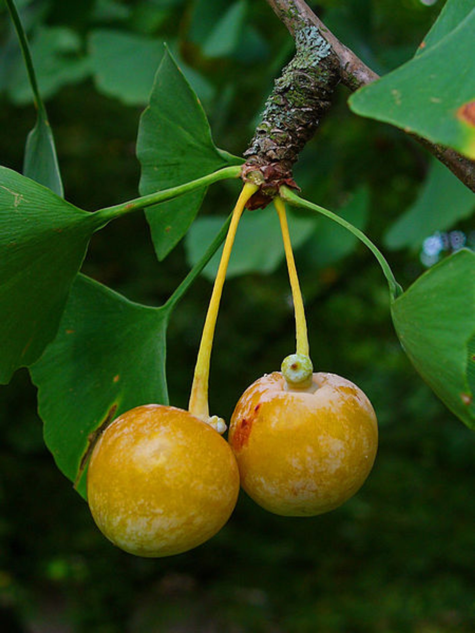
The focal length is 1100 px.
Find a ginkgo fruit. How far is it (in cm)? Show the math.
Pixel: (302, 426)
Edge pixels: (279, 199), (307, 515)
Apparent span = √((307 − 279)² + (515 − 199)²) = 317 px
True span ≈ 4.8 cm
Distance = focal length × true span / apparent span = 1100 × 4.8 / 317 = 16.7 cm
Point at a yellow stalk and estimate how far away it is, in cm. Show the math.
Pixel: (213, 315)
Edge pixels: (194, 414), (247, 182)
Apparent span = √((247 − 194)² + (414 − 182)²) = 238 px
True span ≈ 3.7 cm
Distance = focal length × true span / apparent span = 1100 × 3.7 / 238 = 17.1 cm
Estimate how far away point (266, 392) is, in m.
0.168
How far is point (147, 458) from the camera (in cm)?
15.9
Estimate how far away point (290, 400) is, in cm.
16.5
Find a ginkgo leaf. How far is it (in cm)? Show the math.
Pixel: (175, 152)
Edge pixels: (163, 257), (167, 50)
Apparent span = √((167 − 163)² + (257 − 50)²) = 207 px
True span ≈ 3.9 cm
Distance = focal length × true span / apparent span = 1100 × 3.9 / 207 = 20.7 cm
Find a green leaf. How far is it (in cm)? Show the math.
Pixel: (102, 364)
Edge pixels: (51, 449), (229, 217)
Apparent span = √((229 − 51)² + (449 − 217)²) = 292 px
True span ≈ 5.2 cm
Distance = focal length × true span / apparent span = 1100 × 5.2 / 292 = 19.6 cm
